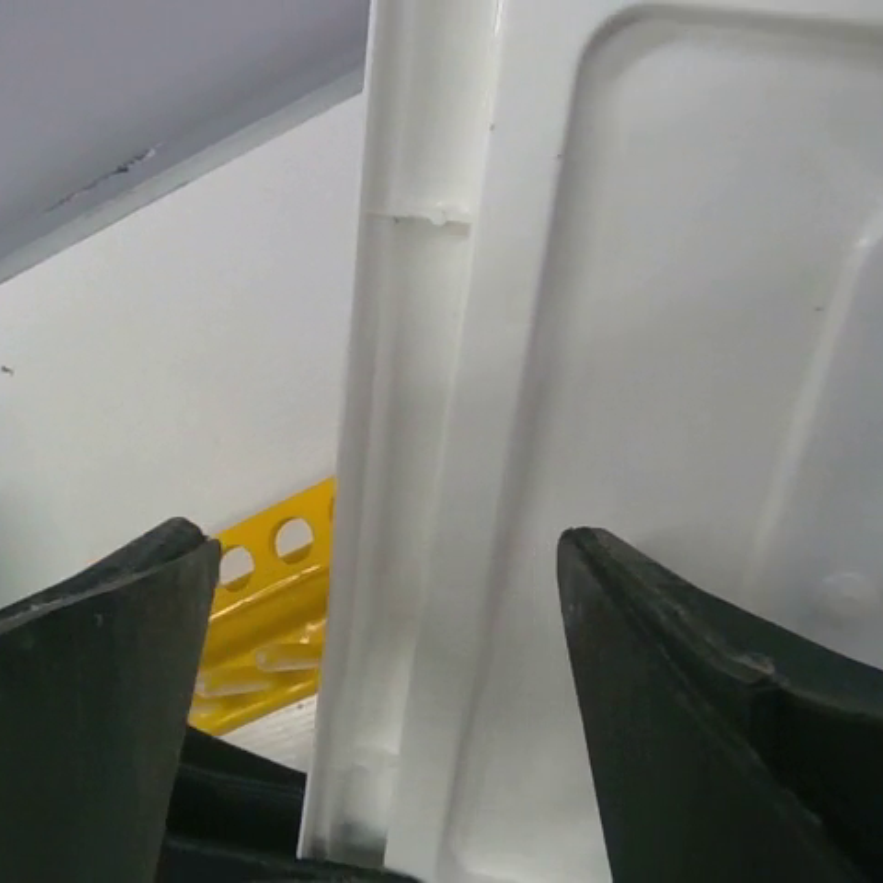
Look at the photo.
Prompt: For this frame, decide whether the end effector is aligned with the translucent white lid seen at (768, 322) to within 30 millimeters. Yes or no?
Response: No

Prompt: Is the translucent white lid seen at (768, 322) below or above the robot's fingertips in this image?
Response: The translucent white lid seen at (768, 322) appears above the robot's fingertips in the image.

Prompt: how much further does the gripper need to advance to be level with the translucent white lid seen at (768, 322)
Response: 0.7 inches ahead.

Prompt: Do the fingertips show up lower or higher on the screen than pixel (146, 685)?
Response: In the photo, the fingertips appear higher than pixel (146, 685).

